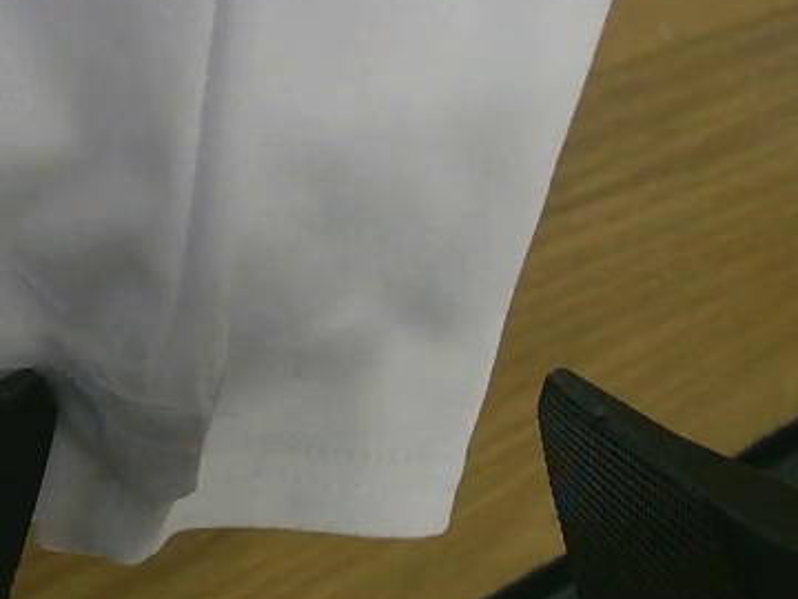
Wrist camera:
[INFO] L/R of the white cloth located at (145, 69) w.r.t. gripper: Left
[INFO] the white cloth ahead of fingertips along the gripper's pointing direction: 1.5 inches
